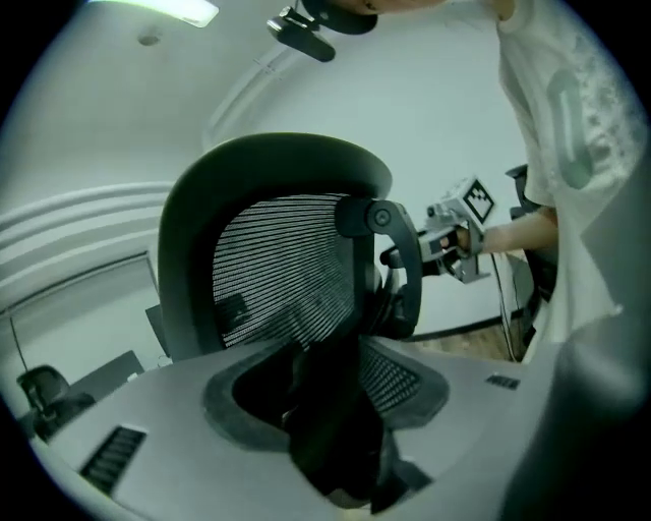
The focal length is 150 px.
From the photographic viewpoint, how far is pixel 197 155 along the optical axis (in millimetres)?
1193

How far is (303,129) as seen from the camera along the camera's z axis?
97.5 centimetres

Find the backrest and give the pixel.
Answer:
[274, 281]
